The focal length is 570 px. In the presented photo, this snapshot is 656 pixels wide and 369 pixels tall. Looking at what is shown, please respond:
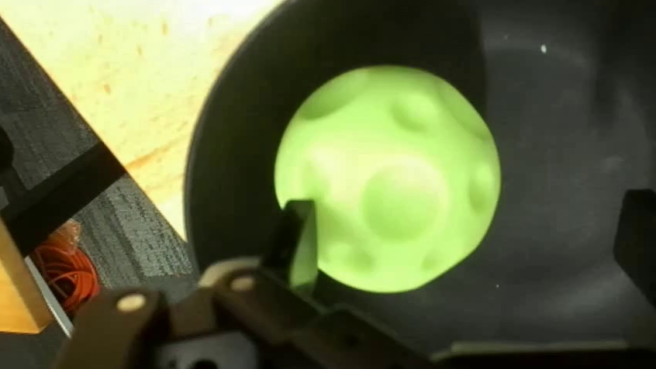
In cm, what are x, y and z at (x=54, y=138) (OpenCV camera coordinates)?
(-64.7, -10.9, 143.3)

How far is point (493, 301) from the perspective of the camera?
205 mm

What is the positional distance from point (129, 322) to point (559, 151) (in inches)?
5.51

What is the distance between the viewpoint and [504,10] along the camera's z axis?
0.516ft

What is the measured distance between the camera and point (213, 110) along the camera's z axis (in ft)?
0.445

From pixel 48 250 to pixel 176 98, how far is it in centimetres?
149.6

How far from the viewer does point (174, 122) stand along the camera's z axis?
0.729 ft

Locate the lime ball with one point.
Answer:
[386, 177]

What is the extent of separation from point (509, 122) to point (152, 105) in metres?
0.131

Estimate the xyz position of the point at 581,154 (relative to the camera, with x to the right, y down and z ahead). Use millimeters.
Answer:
(82, -10, 179)

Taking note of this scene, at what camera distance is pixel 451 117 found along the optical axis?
14.1 centimetres

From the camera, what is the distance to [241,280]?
111mm

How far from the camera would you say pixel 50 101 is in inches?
54.35

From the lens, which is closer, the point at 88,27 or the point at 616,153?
the point at 616,153

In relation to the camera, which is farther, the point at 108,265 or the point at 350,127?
the point at 108,265

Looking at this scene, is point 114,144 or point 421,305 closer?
point 421,305

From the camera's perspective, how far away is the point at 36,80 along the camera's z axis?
135.8cm

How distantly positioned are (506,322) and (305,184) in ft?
0.335
